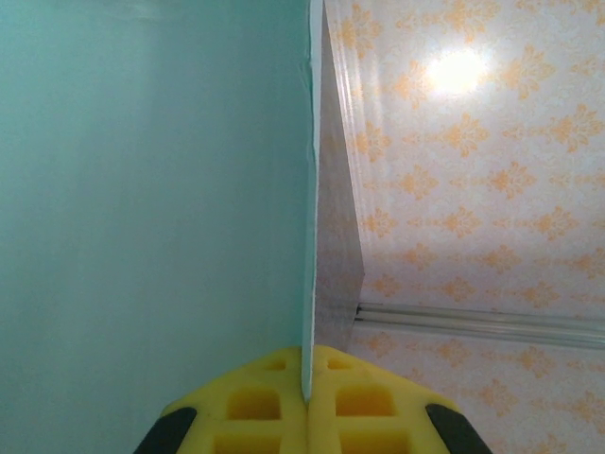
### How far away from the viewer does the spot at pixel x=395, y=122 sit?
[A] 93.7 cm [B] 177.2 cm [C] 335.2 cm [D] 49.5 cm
D

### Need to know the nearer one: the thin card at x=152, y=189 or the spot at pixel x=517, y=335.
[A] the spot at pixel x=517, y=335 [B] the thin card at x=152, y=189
B

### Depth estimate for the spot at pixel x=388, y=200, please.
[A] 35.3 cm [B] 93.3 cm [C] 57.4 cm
C

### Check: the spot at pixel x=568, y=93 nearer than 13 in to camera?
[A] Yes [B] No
B

